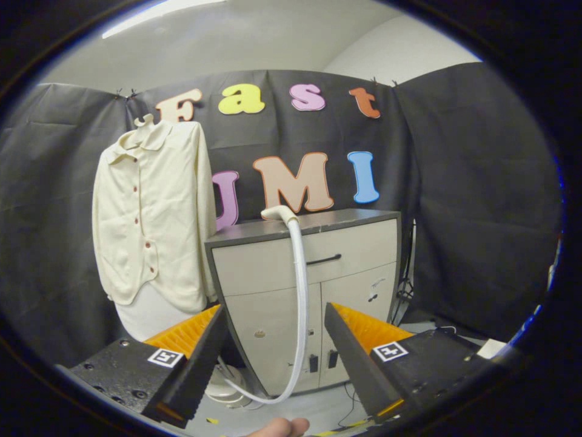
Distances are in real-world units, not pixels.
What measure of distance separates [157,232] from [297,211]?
59.8 cm

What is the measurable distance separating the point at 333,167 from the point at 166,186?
28.68 inches

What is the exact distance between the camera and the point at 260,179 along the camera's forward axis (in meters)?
0.843

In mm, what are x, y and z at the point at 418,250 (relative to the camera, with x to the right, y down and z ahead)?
(862, 238, 1127)

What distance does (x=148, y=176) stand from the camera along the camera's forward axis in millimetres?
429

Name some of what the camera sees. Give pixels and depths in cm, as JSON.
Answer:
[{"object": "cream shirt", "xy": [151, 212], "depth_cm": 42.7}, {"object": "grey cabinet", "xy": [314, 291], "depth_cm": 47.6}]

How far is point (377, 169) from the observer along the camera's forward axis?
963 mm

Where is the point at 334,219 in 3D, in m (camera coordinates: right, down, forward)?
(0.120, 0.002, 0.542)

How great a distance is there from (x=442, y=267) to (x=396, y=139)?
999mm

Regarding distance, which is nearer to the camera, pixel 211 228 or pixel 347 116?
pixel 211 228

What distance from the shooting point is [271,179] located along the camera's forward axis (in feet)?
2.787

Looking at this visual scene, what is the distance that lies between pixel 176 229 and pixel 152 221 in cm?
7.8

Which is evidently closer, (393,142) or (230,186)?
(230,186)

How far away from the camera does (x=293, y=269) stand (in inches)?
18.10

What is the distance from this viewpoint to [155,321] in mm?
392

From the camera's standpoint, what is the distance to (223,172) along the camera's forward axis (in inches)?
31.78

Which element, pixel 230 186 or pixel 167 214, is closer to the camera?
pixel 167 214

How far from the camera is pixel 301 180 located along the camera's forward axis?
2.884 feet
